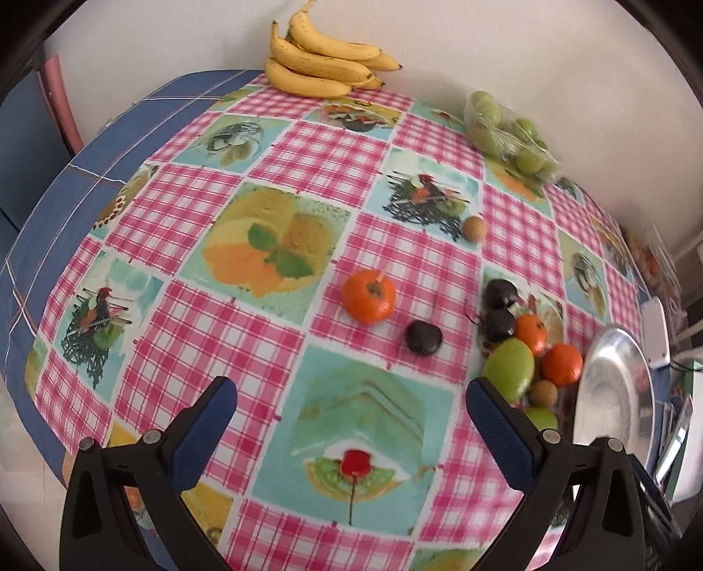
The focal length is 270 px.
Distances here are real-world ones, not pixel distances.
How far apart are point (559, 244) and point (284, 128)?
0.39 metres

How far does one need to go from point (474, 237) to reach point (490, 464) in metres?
0.20

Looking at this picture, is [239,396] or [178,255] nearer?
[239,396]

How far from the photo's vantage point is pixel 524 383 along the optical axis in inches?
6.32

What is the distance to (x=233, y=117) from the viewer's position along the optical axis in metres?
0.29

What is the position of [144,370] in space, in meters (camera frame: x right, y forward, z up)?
(-0.155, 0.156, -0.051)

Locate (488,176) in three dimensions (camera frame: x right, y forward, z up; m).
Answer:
(0.182, 0.295, 0.165)

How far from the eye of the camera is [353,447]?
15.9cm

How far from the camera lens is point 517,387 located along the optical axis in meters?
0.16

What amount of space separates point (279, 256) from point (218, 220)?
75 millimetres

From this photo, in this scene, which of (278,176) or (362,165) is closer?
(278,176)

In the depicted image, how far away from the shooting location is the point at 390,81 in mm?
358

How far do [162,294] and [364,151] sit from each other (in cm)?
25.8

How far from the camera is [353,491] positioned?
14.6cm

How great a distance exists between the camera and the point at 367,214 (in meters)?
0.24

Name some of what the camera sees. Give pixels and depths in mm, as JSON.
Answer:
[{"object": "small tan fruit", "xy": [475, 229], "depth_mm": 228}, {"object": "dark plum", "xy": [423, 337], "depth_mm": 177}]

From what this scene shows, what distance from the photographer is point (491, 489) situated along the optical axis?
0.15 metres

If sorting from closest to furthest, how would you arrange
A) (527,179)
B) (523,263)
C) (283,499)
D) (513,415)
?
(513,415) → (283,499) → (523,263) → (527,179)
